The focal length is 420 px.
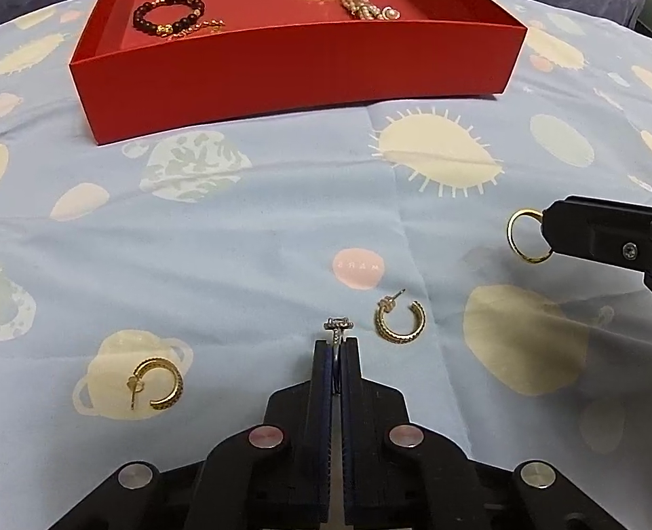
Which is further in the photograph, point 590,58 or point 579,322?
point 590,58

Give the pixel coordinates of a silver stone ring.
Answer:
[338,326]

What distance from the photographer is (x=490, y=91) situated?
0.744 feet

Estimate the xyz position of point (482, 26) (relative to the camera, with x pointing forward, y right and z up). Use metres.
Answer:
(0.183, 0.081, 0.124)

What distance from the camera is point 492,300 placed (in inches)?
6.11

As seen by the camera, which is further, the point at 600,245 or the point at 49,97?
the point at 49,97

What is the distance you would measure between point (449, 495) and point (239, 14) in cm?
31.9

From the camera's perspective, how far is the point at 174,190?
0.558ft

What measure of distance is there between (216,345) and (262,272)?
1.29 inches

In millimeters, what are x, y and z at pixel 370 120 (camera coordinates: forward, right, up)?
(208, 23, 75)

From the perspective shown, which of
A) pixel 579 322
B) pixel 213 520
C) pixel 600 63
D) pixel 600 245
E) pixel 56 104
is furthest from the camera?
pixel 600 63

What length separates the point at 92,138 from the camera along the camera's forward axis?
0.185 meters

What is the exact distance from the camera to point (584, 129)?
233 mm

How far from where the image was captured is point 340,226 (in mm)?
169

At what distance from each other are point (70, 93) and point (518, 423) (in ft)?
0.930

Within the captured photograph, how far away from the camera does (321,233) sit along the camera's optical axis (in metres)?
0.166

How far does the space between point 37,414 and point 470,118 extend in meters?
0.251

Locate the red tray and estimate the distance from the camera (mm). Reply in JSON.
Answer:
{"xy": [297, 80], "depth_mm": 189}

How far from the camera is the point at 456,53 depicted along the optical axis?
19.6 centimetres
